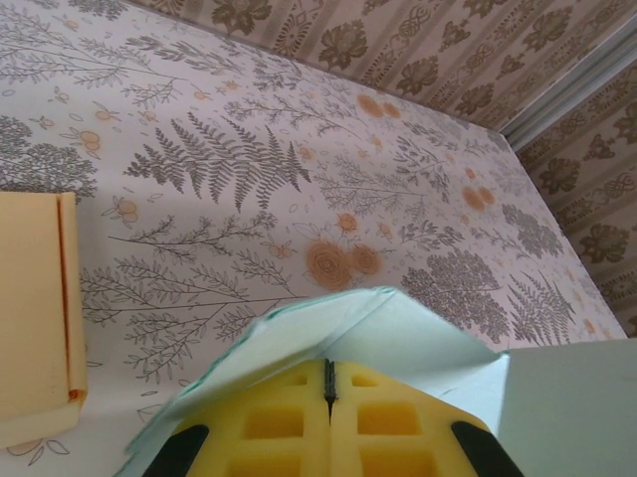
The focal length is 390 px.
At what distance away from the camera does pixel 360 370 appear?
8.3 centimetres

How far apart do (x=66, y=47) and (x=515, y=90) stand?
65.3cm

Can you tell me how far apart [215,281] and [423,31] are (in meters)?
0.444

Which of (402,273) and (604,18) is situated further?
(604,18)

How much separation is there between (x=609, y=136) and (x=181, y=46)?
65.7 centimetres

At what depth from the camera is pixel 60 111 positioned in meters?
0.262

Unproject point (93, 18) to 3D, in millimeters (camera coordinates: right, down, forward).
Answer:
(-192, -186, 322)

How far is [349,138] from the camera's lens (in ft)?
1.416

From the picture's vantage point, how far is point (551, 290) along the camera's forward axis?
494 mm

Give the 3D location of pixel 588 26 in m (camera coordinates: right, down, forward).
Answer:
(0.398, -0.318, 0.573)

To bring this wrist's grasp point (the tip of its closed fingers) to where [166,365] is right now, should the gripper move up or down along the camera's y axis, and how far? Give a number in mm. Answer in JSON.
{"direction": "down", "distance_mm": 36}

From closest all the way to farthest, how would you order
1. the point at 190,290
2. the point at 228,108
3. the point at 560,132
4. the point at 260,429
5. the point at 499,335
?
the point at 260,429 → the point at 190,290 → the point at 228,108 → the point at 499,335 → the point at 560,132

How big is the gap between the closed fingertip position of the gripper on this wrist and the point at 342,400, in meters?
0.024

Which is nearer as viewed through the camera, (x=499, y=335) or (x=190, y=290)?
(x=190, y=290)

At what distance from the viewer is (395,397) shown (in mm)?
72

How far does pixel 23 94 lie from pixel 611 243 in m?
0.761

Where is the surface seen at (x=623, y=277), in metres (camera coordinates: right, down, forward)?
(0.472, 0.061, 0.600)

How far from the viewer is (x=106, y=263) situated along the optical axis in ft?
0.741

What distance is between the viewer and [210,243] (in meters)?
0.270

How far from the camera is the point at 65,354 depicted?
6.17 inches

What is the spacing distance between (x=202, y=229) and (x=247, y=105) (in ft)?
0.505

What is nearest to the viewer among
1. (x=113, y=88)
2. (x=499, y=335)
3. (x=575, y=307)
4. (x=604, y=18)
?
(x=113, y=88)

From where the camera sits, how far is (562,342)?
44.4cm

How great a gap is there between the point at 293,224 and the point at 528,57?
1.705 feet

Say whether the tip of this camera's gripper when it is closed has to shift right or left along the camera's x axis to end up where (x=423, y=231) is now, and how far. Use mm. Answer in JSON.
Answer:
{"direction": "right", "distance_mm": 106}

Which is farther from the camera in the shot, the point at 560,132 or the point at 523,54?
the point at 560,132

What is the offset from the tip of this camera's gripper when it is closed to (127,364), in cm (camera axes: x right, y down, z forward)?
(-10.5, 3.2, 11.2)
